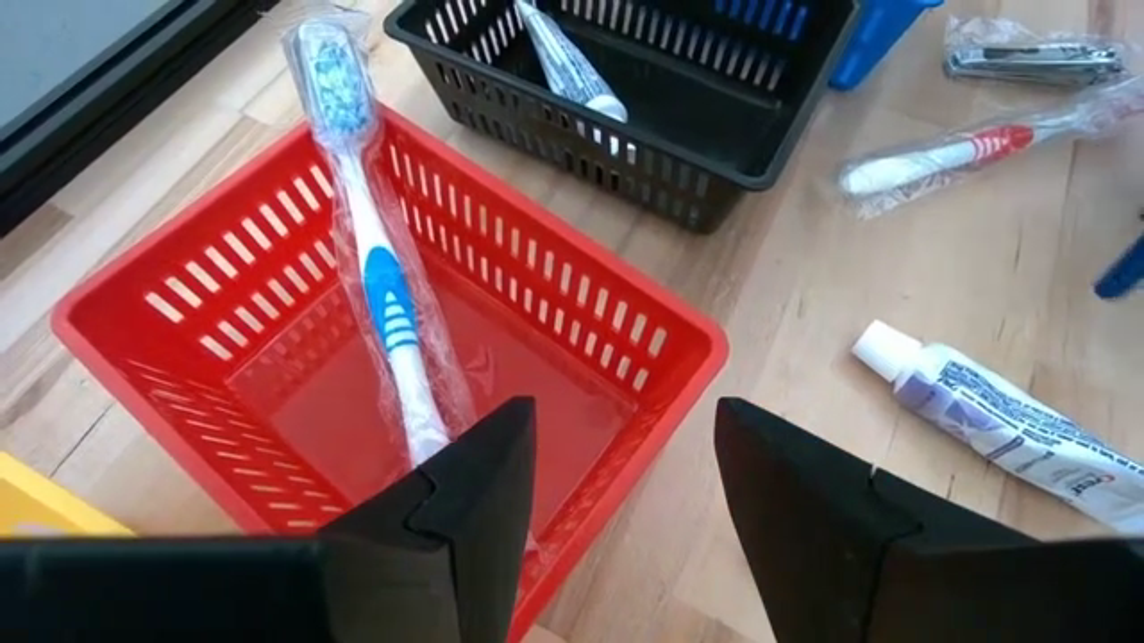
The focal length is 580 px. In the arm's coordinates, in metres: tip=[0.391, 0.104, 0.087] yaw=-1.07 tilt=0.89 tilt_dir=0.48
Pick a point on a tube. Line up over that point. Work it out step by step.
Tube: at (563, 65)
Going straight down, the gripper lands at: (616, 479)
Error right in the picture ≈ -0.014 m
Error up in the picture ≈ 0.181 m
Picture right, in the arm's axes = (cos(yaw), sin(yaw)) = (cos(-1.07), sin(-1.07)) = (0.480, -0.877)
Picture up, in the arm's axes = (-sin(yaw), cos(yaw)) = (0.877, 0.480)
Move = error right × picture right + error up × picture up = -0.014 × (0.480, -0.877) + 0.181 × (0.877, 0.480) = (0.152, 0.099) m
Goal = tip + move = (0.391, 0.104) + (0.152, 0.099) = (0.543, 0.203) m
Distance to move = √(0.152² + 0.099²) = 0.181 m
Already lined up (within 0.02 m)? 0.181 ≥ 0.02, so no
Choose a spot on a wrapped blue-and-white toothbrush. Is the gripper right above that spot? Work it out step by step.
Wrapped blue-and-white toothbrush: at (386, 306)
Going straight down, the gripper lands at: (616, 479)
Error right in the picture ≈ -0.066 m
Error up in the picture ≈ 0.054 m
Picture right, in the arm's axes = (cos(yaw), sin(yaw)) = (cos(-1.07), sin(-1.07)) = (0.480, -0.877)
Picture up, in the arm's axes = (-sin(yaw), cos(yaw)) = (0.877, 0.480)
Move = error right × picture right + error up × picture up = -0.066 × (0.480, -0.877) + 0.054 × (0.877, 0.480) = (0.016, 0.084) m
Goal = tip + move = (0.391, 0.104) + (0.016, 0.084) = (0.407, 0.188) m
Distance to move = √(0.016² + 0.084²) = 0.086 m
Lined up (within 0.02 m)? 0.086 ≥ 0.02, so no
